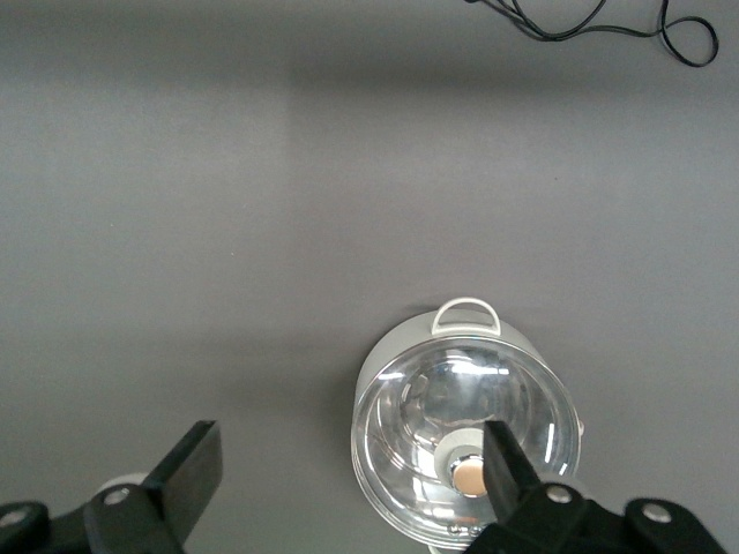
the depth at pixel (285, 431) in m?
0.616

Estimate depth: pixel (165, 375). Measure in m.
0.612

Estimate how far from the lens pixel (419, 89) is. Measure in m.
0.547

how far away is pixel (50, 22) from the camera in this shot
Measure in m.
0.553

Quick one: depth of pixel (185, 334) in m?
0.602

